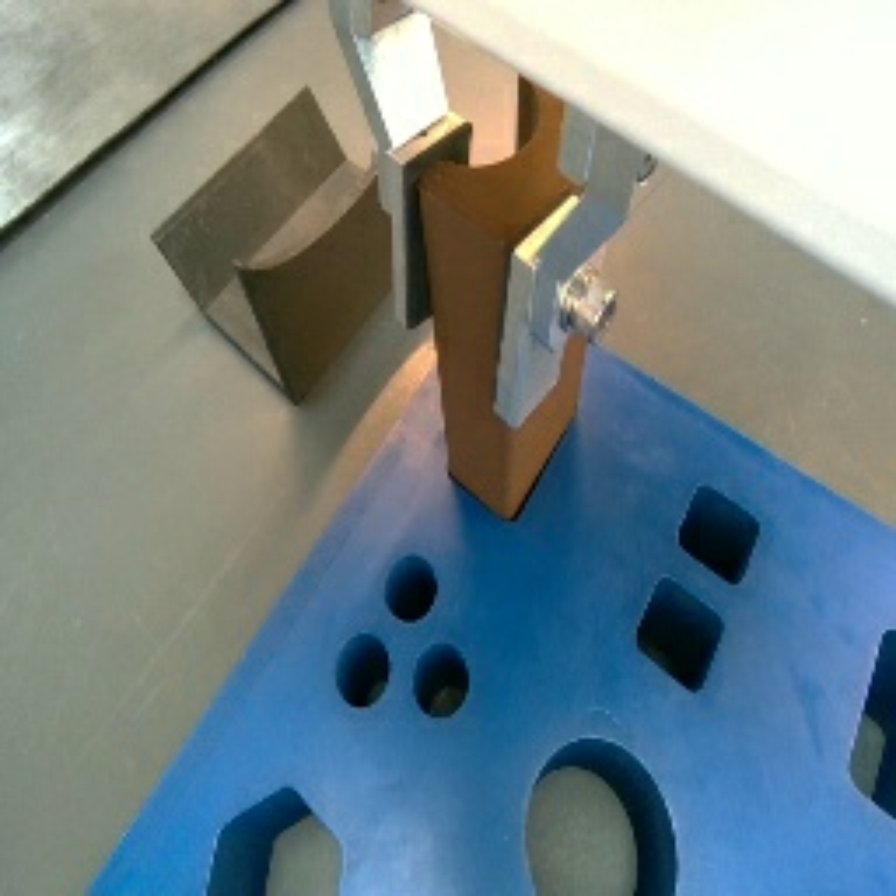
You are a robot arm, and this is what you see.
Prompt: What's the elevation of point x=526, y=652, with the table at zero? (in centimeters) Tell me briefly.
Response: Relative to the table, the height of point x=526, y=652 is 4.3 cm.

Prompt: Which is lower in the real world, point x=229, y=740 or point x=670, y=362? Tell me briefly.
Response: Of point x=229, y=740 and point x=670, y=362, point x=670, y=362 is lower.

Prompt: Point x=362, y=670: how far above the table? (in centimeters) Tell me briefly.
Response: Point x=362, y=670 is 3.3 cm above the table.

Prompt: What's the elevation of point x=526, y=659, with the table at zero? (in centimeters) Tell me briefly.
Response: Relative to the table, the height of point x=526, y=659 is 4.3 cm.

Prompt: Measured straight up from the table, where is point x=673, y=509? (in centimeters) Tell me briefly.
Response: Relative to the table, the height of point x=673, y=509 is 4.3 cm.

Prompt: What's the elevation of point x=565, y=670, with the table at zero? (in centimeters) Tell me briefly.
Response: Point x=565, y=670 is 4.4 cm above the table.

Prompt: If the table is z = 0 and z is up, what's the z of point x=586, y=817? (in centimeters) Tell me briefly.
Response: Point x=586, y=817 is 0.0 cm above the table.

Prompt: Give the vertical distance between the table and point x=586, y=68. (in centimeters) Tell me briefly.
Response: Measured up from the table, point x=586, y=68 is at 19.0 cm.

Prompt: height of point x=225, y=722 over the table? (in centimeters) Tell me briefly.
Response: Point x=225, y=722 is 4.9 cm above the table.

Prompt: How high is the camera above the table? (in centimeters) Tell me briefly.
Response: The camera is 23.5 cm above the table.

